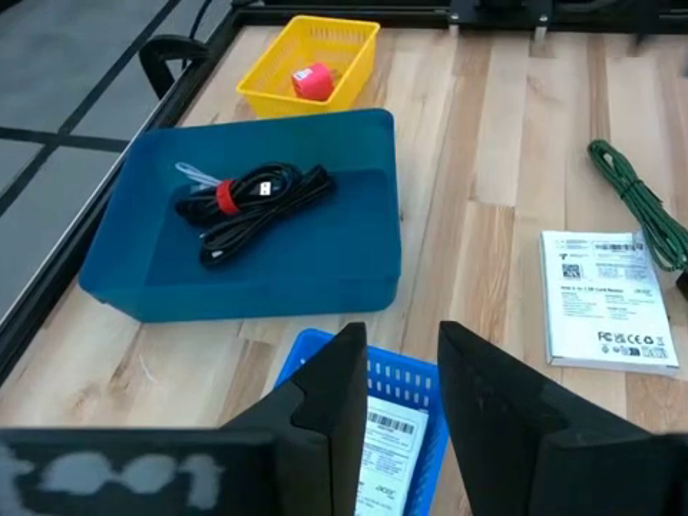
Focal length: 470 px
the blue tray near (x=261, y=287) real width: 26 cm
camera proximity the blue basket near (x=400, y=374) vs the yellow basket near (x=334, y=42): the blue basket
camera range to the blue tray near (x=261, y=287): 35 cm
